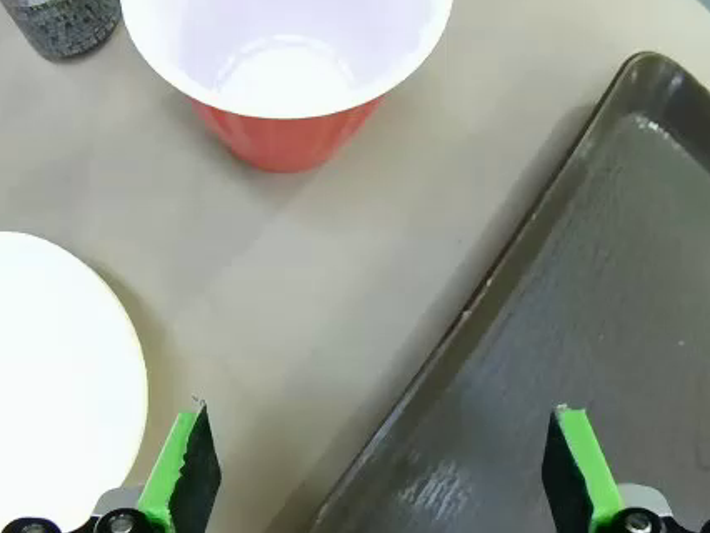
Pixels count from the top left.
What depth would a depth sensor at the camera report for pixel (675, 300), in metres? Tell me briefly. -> From where the picture was taken, pixel (675, 300) is about 0.27 meters away.
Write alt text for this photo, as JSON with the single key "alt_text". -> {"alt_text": "Wrist-camera view of a pale tabletop with a red container with a white interior, a round white object, and a dark metal tray, with two green-and-black gripper fingers at the bottom edge."}
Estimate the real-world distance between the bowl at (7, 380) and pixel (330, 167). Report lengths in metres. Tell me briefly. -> Going straight from the bowl at (7, 380) to pixel (330, 167) covers 0.16 meters.
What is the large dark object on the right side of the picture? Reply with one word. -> Tray
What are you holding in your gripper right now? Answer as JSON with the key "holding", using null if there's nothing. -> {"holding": null}
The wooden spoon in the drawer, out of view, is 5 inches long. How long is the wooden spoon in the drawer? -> The wooden spoon is 5 inches long.
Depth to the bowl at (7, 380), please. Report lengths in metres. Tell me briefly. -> The bowl at (7, 380) has a depth from the camera of 0.19 meters.
